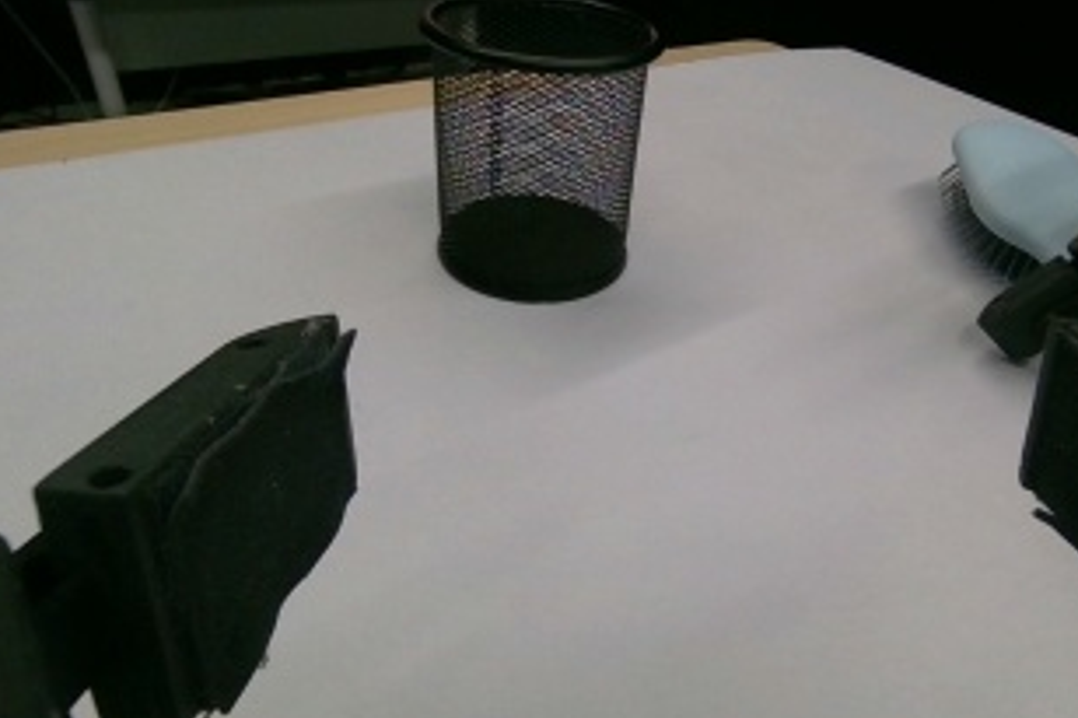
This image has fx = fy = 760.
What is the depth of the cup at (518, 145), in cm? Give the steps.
Real size: about 7.4 cm
Endpoints: (439, 145), (635, 145)
Apparent size = 635 - 439 = 196 px
Depth = focal length * real size / apparent size = 760 * 7.4 / 196 = 28.7 cm
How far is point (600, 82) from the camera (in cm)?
26.3
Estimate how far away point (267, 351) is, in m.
0.080
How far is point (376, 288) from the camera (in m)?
0.307
